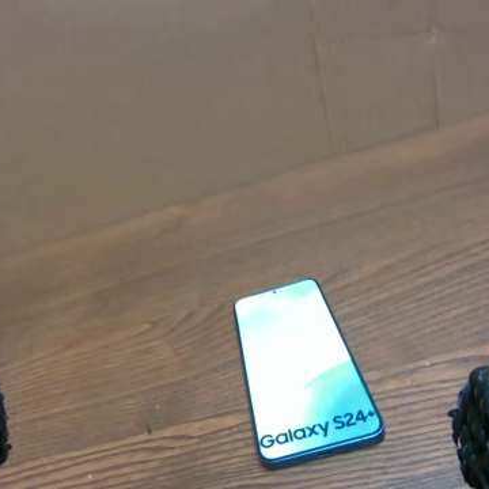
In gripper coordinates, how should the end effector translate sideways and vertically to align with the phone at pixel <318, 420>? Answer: Right by 6.0 cm and down by 13.9 cm.
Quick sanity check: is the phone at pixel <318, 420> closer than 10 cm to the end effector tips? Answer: No.
